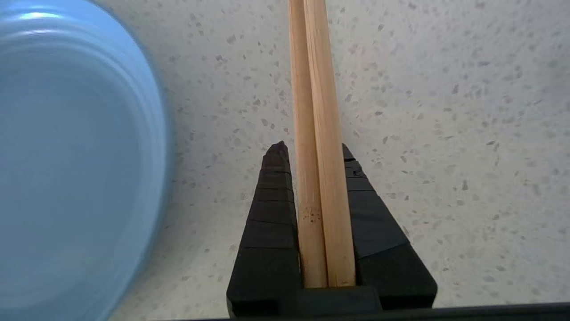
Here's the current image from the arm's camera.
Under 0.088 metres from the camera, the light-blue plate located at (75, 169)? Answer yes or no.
No.
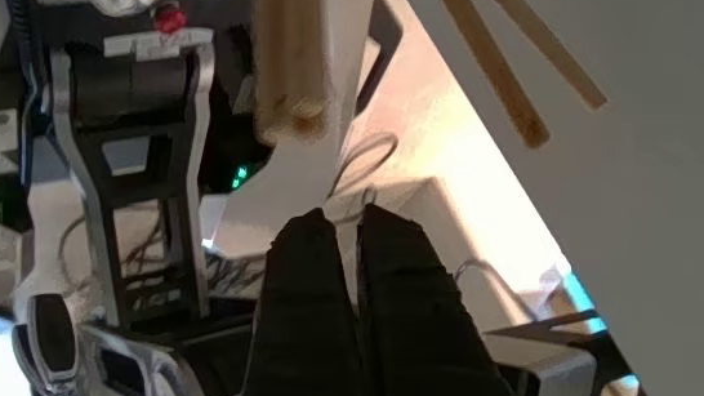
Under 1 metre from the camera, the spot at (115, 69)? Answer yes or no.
Yes.
